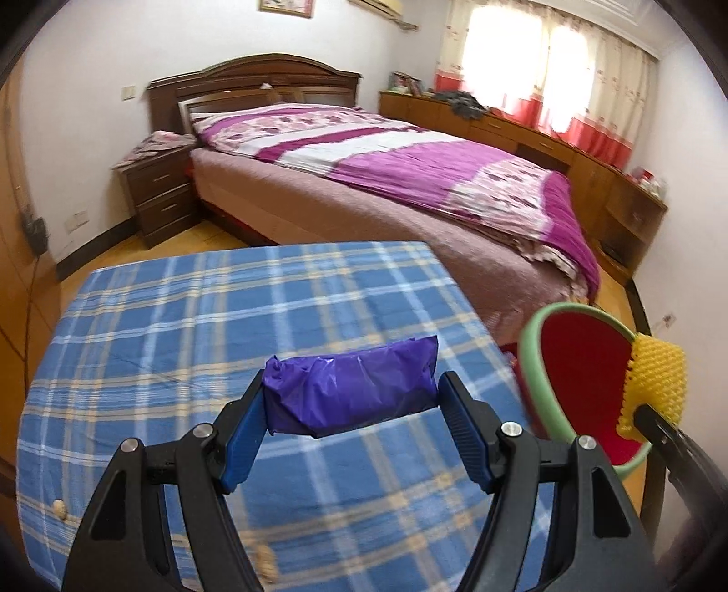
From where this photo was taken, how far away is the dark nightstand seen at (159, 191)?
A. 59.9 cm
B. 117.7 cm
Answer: B
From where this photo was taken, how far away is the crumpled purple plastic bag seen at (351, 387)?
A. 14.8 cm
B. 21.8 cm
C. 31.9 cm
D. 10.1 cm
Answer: D
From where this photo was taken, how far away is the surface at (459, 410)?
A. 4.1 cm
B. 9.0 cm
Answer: B
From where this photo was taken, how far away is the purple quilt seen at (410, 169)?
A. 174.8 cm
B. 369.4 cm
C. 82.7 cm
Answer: C
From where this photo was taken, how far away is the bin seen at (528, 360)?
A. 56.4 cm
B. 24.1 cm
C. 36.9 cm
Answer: B
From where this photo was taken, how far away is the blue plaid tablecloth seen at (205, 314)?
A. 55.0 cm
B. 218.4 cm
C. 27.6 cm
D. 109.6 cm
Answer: C
